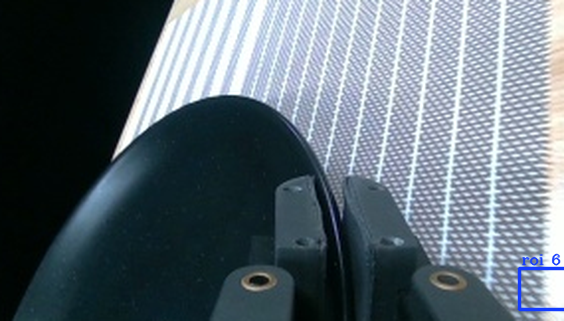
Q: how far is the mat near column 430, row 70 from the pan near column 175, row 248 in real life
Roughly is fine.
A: Roughly 13 centimeters
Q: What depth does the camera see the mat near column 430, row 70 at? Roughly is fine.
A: Roughly 15 centimeters
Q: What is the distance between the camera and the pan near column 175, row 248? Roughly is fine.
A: Roughly 20 centimeters
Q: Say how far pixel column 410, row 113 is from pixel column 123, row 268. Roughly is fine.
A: Roughly 16 centimeters
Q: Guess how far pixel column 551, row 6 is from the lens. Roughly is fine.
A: Roughly 13 centimeters
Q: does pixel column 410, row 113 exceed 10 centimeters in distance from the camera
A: Yes
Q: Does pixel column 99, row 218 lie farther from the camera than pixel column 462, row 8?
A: Yes
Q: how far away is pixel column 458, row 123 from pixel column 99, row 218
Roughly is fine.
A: Roughly 18 centimeters
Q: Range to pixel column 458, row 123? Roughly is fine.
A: Roughly 13 centimeters
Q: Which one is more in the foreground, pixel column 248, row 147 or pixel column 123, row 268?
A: Pixel column 248, row 147
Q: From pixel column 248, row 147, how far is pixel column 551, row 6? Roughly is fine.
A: Roughly 11 centimeters
